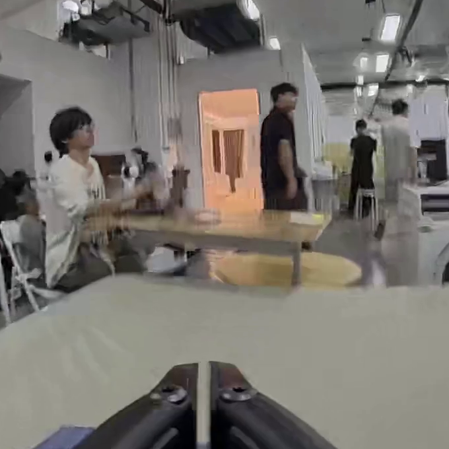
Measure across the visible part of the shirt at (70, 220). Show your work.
Actual span ≈ 57.2 cm
Endpoints: (57, 280), (82, 165)
Span in pixels = √((82 - 57)² + (280 - 165)²) = 118 px
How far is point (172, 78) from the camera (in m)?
6.525
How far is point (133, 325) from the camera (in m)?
0.894
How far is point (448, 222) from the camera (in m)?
1.272
